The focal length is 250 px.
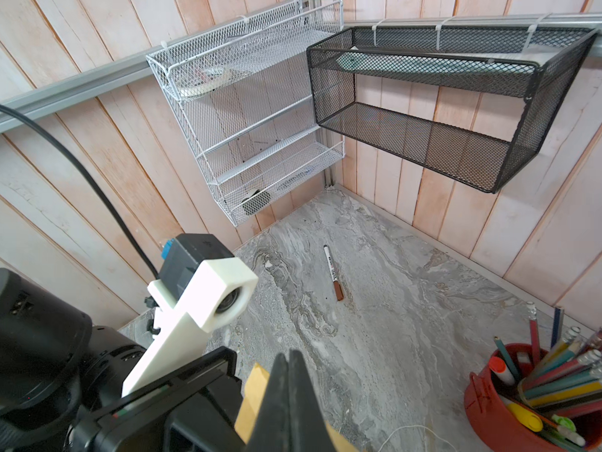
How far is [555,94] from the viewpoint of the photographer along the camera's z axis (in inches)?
11.36

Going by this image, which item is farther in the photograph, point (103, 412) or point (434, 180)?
point (434, 180)

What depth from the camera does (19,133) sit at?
1.219 ft

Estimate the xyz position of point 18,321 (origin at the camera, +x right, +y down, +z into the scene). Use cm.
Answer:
(-15.4, 4.9, 13.1)

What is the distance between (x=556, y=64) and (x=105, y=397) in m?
0.440

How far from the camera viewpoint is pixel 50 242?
0.456 m

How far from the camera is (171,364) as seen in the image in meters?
0.144

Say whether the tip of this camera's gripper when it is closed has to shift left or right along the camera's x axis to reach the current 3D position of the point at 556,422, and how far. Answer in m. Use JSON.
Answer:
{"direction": "right", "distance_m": 0.251}

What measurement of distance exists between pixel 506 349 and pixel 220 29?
0.615 m

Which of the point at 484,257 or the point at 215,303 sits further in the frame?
the point at 484,257

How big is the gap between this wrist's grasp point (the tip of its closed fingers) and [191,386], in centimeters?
8.4

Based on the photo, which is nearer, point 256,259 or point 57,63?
point 57,63

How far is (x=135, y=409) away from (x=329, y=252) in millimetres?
524

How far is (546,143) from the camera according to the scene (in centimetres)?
38.4

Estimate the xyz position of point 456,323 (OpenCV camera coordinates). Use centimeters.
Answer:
(27.6, 16.1, 46.2)

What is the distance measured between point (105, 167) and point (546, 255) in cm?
80.6

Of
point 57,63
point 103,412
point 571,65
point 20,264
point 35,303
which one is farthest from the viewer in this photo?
point 20,264

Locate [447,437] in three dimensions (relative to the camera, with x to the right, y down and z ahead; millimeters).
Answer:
(205, 275, 366)

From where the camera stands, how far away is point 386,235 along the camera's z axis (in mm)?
627

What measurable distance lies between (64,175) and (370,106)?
23.31 inches

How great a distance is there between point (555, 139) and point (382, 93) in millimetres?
294

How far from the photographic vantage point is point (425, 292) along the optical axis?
20.13 inches

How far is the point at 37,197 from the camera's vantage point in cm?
41.7

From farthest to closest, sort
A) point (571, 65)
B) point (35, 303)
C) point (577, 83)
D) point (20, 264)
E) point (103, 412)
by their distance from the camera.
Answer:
point (20, 264) → point (577, 83) → point (571, 65) → point (35, 303) → point (103, 412)

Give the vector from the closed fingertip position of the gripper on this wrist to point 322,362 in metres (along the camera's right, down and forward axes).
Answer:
(0.041, 0.178, 0.363)

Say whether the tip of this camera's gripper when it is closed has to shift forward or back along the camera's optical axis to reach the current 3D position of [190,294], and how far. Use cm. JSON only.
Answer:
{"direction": "forward", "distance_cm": 3.1}

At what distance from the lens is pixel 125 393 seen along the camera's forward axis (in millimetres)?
132
